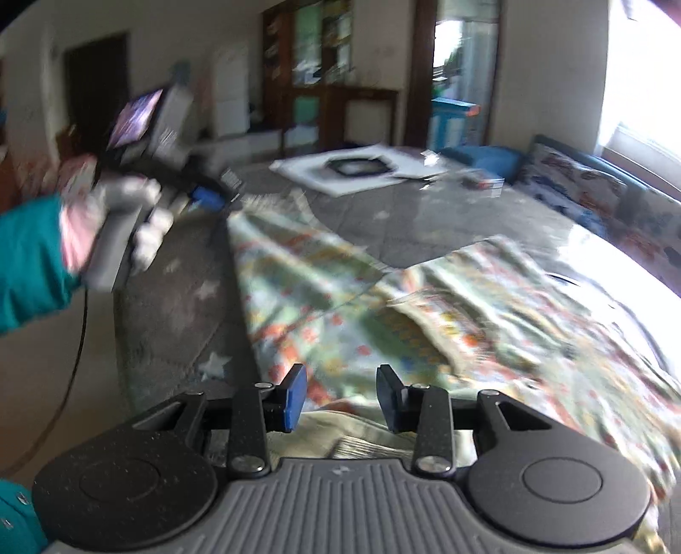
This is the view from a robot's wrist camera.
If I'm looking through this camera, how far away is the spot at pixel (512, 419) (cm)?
7.4 centimetres.
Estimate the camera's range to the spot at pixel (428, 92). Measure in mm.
2281 millimetres.
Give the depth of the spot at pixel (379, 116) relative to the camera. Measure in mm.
2589 millimetres.
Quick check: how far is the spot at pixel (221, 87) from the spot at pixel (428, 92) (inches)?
112.7 inches.
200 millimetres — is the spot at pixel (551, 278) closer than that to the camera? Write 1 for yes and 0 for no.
0
